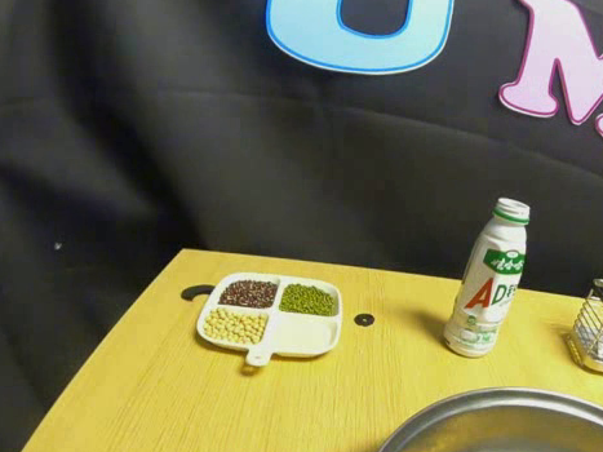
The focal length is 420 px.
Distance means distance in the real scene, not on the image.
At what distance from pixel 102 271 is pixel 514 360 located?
667mm

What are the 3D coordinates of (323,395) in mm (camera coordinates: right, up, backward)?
(19, -178, -354)

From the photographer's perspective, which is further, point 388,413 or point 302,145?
point 302,145

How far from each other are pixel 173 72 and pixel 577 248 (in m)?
0.816

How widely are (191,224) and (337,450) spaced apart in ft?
1.577

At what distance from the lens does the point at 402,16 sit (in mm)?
587

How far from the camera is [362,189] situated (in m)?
0.684

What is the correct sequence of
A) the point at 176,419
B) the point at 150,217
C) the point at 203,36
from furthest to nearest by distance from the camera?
the point at 150,217, the point at 203,36, the point at 176,419

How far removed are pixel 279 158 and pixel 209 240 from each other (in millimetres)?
189

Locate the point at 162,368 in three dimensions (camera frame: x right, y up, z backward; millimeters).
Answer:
(-142, -152, -370)

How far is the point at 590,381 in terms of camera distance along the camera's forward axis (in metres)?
0.388

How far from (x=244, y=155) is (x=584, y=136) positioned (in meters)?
0.615

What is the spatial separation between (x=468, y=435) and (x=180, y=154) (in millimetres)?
584

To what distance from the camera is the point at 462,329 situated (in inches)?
17.20

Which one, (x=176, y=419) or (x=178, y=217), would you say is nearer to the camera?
(x=176, y=419)

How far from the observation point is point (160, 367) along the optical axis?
372 mm

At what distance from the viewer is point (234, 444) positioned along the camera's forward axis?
0.931ft

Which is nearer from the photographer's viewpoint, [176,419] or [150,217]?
[176,419]

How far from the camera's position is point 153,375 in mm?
360

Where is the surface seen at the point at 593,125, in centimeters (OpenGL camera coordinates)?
(53.5, 25.9, -63.2)

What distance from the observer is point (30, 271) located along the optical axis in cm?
62.6

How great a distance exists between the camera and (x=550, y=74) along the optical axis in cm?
61.0

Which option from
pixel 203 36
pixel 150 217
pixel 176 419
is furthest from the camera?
pixel 150 217
